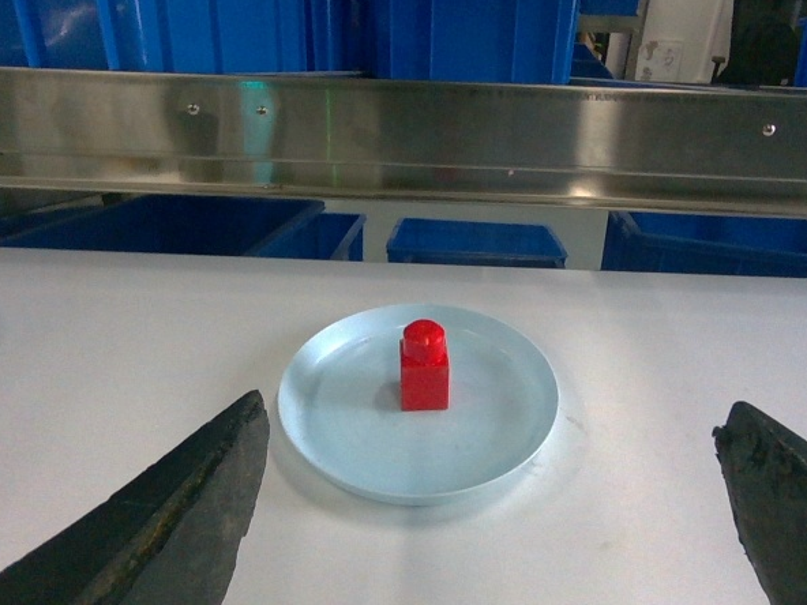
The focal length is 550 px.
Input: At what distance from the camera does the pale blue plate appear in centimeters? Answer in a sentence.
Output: It's about 33.5 cm away.
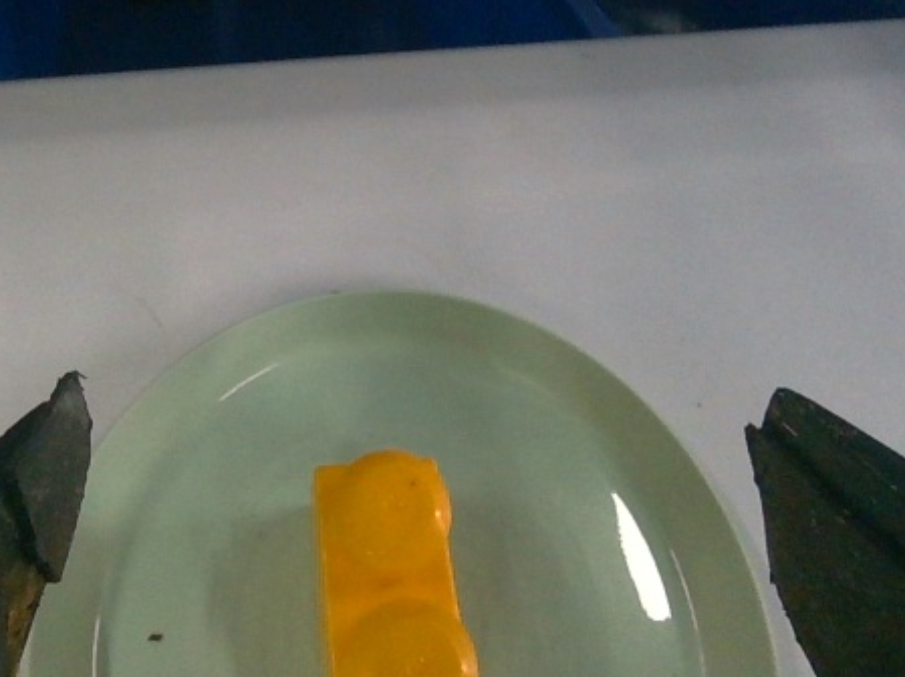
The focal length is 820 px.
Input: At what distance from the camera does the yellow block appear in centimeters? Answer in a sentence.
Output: It's about 16.2 cm away.
